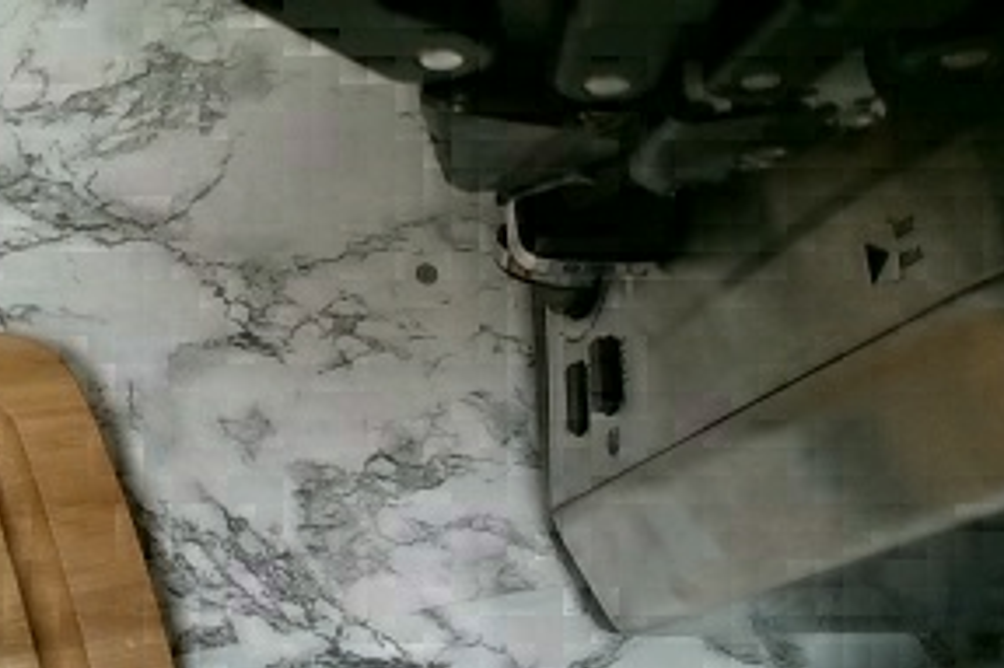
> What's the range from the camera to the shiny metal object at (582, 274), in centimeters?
21.8 cm.
